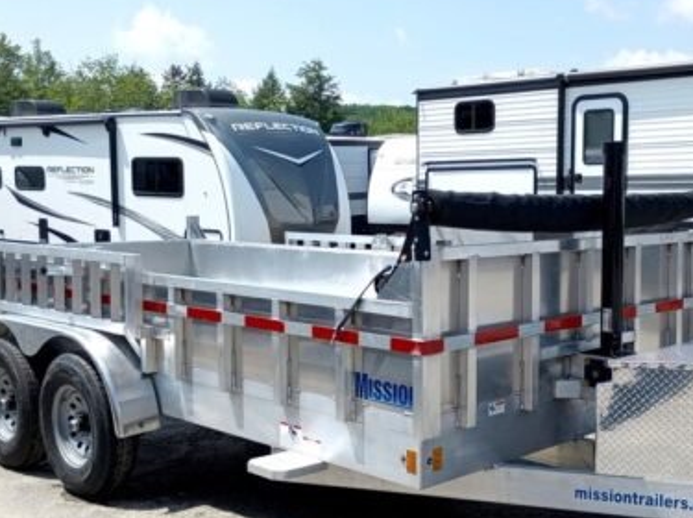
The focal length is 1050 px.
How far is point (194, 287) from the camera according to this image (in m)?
5.28

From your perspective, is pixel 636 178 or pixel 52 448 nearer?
pixel 52 448

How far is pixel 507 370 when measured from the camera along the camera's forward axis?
14.8ft

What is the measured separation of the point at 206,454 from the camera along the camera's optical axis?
6886 mm

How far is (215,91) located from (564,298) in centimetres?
874

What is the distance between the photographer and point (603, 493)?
4241 millimetres

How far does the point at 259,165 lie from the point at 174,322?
21.1ft

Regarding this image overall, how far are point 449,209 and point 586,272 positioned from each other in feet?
3.21

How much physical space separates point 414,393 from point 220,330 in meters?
1.36

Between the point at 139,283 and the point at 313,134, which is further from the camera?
the point at 313,134

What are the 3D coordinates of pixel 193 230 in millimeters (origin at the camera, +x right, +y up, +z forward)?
(-1501, 278, 10495)

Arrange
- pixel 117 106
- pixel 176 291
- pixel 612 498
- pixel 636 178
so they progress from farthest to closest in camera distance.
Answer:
pixel 117 106
pixel 636 178
pixel 176 291
pixel 612 498

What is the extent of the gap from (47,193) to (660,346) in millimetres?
10956

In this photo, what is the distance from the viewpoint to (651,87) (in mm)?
11135

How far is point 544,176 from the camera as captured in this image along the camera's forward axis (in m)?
12.1

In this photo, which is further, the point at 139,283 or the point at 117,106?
the point at 117,106

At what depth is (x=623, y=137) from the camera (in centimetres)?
1123

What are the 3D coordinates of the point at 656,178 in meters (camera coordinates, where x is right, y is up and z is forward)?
(3.37, 0.88, 11.21)

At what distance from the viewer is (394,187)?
684 inches

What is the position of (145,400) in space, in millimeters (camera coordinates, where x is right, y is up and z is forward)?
(-1053, -743, 5584)

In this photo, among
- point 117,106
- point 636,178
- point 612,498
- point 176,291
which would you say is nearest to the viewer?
point 612,498

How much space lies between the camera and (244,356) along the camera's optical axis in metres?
5.09

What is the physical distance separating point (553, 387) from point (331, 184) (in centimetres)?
781
